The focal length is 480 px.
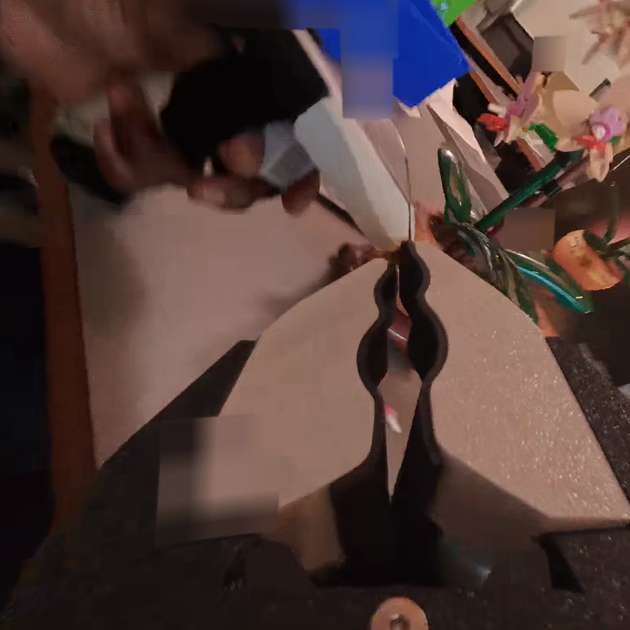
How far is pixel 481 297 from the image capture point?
0.328ft

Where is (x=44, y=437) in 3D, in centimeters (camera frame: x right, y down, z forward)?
(-14.6, 6.8, 31.4)

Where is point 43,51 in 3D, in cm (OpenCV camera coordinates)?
(-8.6, -8.9, 17.8)

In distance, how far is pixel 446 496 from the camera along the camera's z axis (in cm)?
6.7

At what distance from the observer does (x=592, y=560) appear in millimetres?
55

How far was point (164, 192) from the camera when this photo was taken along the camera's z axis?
25.8 cm

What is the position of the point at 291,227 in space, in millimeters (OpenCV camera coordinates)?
(-9, -57, 314)

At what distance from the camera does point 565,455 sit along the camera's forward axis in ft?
0.218

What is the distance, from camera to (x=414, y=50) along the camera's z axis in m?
0.574

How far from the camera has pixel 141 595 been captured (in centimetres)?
6.1

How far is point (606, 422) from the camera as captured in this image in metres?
0.070

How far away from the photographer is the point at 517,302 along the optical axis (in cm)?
20.9
